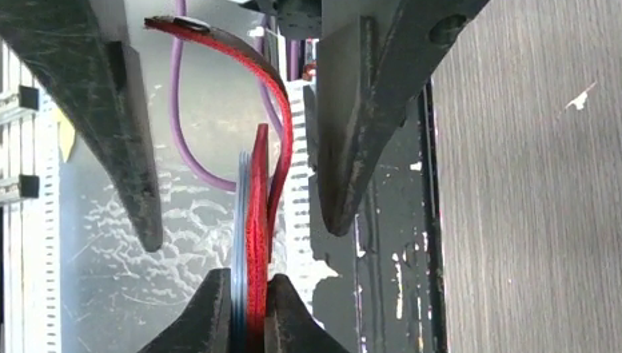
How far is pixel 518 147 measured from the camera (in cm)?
42.1

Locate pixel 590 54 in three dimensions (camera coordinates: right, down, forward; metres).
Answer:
(0.184, -0.080, 0.404)

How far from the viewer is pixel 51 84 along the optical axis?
113 millimetres

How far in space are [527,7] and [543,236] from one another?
6.33 inches

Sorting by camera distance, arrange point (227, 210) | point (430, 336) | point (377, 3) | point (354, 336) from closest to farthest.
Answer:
point (377, 3), point (430, 336), point (354, 336), point (227, 210)

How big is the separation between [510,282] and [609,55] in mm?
163

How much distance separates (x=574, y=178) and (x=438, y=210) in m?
0.095

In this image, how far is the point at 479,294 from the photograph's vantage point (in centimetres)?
42.4

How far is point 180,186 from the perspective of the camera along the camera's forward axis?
582 mm

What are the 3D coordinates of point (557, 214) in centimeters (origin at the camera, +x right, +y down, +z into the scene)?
(16.5, 2.6, 40.4)

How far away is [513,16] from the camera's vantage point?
43.2cm

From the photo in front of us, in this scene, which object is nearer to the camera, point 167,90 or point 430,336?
point 430,336

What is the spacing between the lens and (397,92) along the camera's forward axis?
13.6 centimetres

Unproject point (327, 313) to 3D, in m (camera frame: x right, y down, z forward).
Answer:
(0.013, 0.115, 0.482)

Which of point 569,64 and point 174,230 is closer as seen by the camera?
point 569,64

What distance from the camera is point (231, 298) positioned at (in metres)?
0.115

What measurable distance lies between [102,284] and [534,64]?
489 millimetres

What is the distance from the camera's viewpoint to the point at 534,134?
0.416 meters

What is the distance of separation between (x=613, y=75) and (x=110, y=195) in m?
0.495

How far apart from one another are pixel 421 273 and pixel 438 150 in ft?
0.310

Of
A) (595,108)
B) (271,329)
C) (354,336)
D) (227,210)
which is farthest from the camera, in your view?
(227,210)

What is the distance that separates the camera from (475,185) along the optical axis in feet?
1.423

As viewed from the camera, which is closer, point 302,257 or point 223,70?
point 302,257
